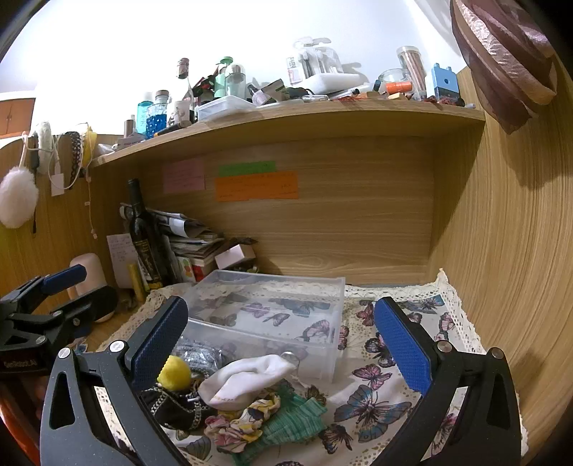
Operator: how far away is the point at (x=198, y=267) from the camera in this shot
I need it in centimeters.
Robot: Roughly 46.3 centimeters from the viewpoint.
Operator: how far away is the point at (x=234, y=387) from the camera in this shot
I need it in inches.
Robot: Approximately 6.9 inches.
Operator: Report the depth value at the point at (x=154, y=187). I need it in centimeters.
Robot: The point at (x=154, y=187) sits about 55.8 centimeters away.
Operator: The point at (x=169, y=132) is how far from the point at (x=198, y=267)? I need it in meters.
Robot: That's roughly 0.290 meters.
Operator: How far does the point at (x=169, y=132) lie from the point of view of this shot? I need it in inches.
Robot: The point at (x=169, y=132) sits about 11.0 inches away.
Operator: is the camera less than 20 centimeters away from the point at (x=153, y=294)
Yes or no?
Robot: no
